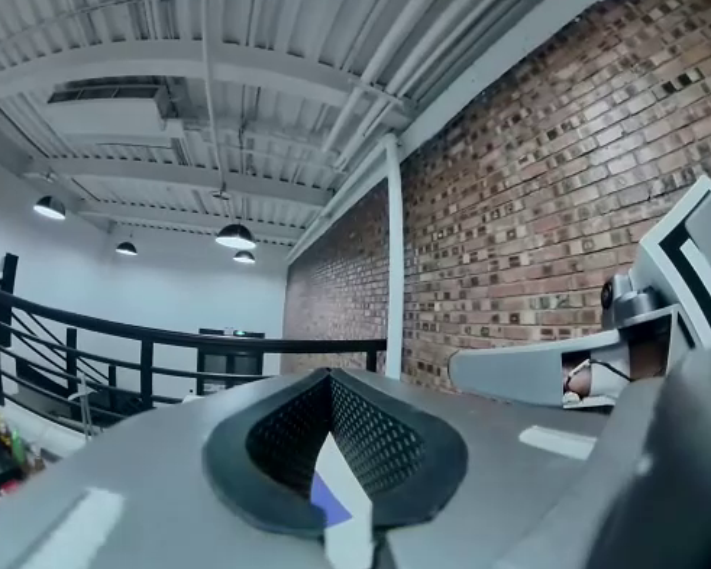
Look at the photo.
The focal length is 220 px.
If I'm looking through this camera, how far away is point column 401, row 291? 1.38 m
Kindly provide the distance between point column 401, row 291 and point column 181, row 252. 5.79 m
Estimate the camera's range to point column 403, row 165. 1.64 m
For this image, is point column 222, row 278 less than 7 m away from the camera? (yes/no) Yes
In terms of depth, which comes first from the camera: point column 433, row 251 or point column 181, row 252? Point column 433, row 251
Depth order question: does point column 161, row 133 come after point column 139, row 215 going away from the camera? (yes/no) No
